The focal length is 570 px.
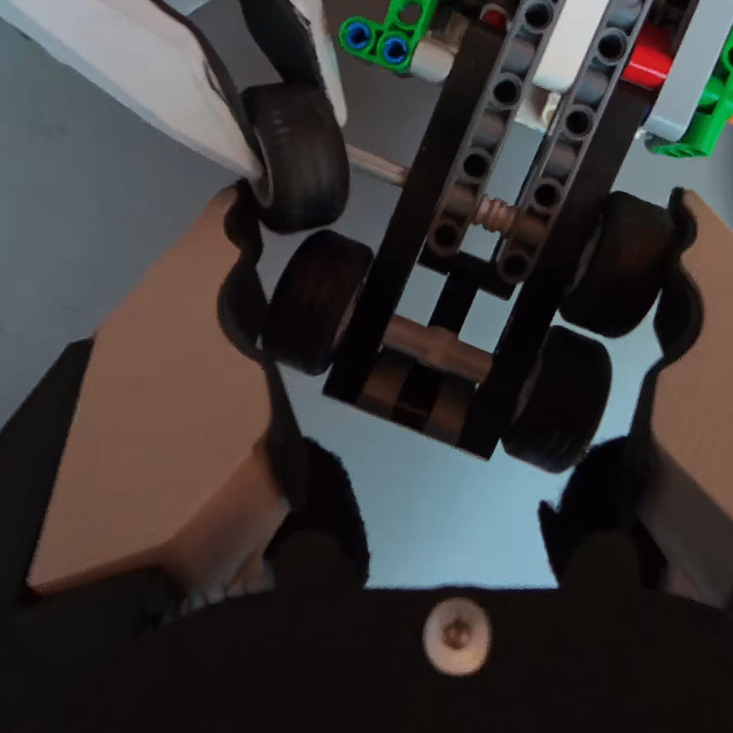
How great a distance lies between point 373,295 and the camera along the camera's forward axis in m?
0.124

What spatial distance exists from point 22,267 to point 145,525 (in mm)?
191

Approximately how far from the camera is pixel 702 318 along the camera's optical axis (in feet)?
0.270

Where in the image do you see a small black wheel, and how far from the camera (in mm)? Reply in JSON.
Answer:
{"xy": [299, 158], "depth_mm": 105}

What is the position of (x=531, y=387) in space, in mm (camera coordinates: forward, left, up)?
(117, -35, -3)

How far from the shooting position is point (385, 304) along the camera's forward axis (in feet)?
0.406

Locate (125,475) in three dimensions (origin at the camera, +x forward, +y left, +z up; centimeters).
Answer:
(7.8, 2.7, -1.1)

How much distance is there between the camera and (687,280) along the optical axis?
0.293 feet

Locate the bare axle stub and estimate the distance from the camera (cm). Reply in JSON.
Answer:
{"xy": [379, 169], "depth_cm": 11.9}

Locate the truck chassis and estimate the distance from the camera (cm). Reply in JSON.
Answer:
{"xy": [590, 32], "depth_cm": 9.5}

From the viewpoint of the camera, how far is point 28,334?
235 millimetres

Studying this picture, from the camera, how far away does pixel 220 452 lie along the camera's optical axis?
78 millimetres

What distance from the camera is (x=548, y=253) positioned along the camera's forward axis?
4.44 inches

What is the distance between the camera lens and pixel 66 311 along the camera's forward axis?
230 mm
